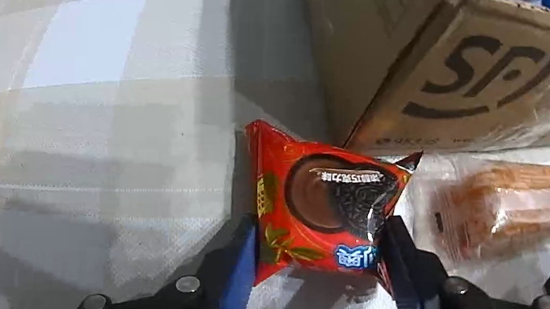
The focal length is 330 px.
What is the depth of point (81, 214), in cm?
13.8
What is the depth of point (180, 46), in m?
0.203
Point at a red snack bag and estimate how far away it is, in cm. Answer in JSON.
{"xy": [326, 200], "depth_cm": 11.8}
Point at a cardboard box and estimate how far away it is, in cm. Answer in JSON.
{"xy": [423, 62], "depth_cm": 10.2}
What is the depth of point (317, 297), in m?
0.150
